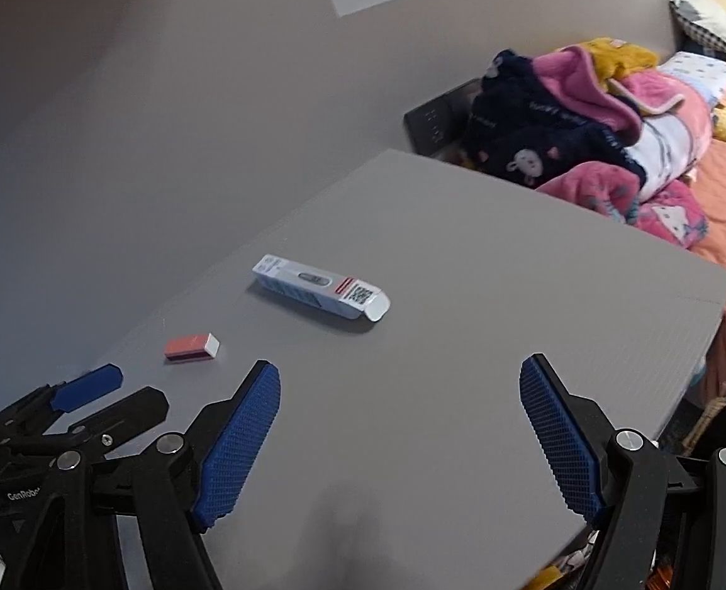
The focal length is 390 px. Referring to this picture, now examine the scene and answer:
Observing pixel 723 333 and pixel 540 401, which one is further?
pixel 723 333

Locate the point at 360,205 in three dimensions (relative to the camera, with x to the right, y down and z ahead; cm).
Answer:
(-0.3, -11.0, 46.7)

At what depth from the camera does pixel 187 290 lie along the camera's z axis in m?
0.488

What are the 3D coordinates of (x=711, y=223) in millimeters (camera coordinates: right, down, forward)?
(667, -124, 508)

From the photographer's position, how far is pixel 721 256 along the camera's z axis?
18.10 inches

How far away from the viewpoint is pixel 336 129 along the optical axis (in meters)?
0.505

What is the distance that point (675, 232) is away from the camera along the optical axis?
17.38 inches

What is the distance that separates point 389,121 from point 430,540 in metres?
0.532

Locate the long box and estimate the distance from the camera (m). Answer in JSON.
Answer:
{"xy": [322, 286], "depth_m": 0.336}

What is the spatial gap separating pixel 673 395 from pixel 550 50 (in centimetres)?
75.9

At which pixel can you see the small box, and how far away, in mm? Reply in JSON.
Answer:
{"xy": [191, 346], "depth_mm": 364}

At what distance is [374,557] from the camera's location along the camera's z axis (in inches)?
7.40

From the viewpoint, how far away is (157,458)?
0.231ft

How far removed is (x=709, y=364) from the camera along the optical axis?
0.495 m

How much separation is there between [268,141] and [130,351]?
33.3 cm

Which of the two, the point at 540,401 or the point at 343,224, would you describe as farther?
the point at 343,224

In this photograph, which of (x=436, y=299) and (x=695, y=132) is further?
(x=695, y=132)

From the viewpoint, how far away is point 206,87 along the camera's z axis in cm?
39.2

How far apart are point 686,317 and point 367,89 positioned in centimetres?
48.5
